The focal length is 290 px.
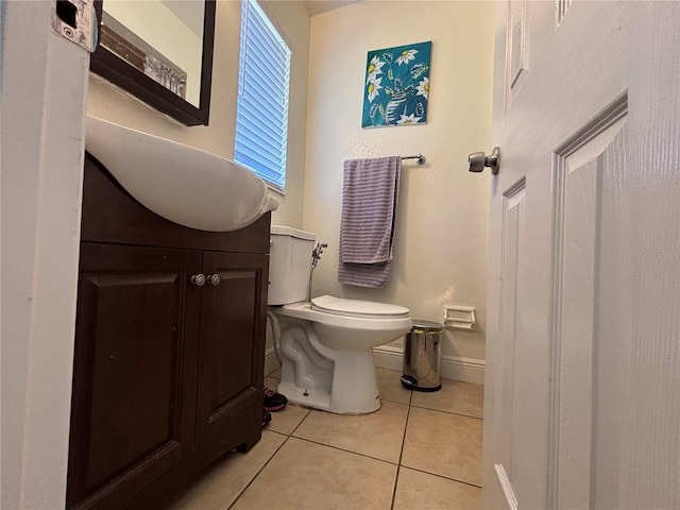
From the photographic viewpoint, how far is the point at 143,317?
59 cm

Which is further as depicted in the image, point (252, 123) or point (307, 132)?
point (307, 132)

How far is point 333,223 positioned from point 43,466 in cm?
166

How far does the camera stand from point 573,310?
31cm

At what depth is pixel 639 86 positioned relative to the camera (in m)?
0.23

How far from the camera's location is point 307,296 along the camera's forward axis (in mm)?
1446

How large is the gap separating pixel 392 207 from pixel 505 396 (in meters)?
1.25

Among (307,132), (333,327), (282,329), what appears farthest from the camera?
(307,132)

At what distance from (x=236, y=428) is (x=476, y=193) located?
60.2 inches

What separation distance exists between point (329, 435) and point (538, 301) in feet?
3.03

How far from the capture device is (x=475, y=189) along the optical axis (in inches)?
62.7

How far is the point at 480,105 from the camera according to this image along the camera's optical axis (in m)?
1.59

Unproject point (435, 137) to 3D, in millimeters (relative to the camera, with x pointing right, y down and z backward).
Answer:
(543, -670, -1672)

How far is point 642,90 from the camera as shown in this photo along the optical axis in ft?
0.73

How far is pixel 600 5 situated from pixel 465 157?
4.72ft

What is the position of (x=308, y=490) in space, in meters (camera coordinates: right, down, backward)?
(-0.08, 0.63, -0.79)

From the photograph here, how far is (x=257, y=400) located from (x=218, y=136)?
1023 mm

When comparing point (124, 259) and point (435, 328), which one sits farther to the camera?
point (435, 328)

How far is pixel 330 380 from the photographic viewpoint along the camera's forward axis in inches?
52.5

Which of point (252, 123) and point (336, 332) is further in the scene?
point (252, 123)

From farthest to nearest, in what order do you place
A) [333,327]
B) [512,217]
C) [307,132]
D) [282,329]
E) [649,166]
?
[307,132], [282,329], [333,327], [512,217], [649,166]

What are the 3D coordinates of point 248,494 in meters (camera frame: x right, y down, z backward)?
(-0.24, 0.63, -0.77)

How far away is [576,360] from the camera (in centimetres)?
30
